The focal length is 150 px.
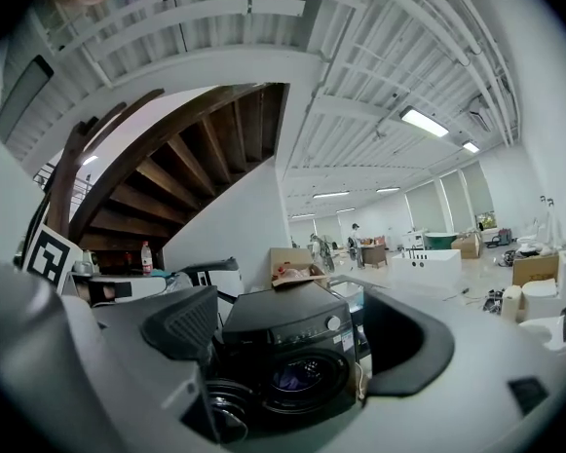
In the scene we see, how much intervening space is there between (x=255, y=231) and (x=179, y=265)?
1157 mm

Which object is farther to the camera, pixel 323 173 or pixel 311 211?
pixel 311 211

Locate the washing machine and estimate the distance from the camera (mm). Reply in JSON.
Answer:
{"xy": [292, 333], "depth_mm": 548}

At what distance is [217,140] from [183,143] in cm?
36.1

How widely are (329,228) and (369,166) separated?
10.527ft

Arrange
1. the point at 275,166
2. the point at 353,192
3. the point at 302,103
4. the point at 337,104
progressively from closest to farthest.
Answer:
1. the point at 302,103
2. the point at 337,104
3. the point at 275,166
4. the point at 353,192

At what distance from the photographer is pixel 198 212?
1.82m

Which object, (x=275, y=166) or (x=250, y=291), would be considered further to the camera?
(x=275, y=166)

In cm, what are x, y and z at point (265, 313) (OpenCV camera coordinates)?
(-8.9, 43.5, 68.2)

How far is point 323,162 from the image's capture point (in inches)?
107.38

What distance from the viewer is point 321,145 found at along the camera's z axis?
2151 millimetres

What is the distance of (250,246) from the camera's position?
195.3 centimetres

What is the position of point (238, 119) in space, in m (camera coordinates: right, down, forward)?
(-0.379, -0.889, 1.030)

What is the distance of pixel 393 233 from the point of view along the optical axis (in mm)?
5104

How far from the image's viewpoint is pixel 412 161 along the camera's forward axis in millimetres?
2839

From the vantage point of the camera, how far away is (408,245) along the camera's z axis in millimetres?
4651

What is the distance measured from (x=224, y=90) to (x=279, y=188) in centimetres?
148.0

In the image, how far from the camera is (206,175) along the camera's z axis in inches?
57.90
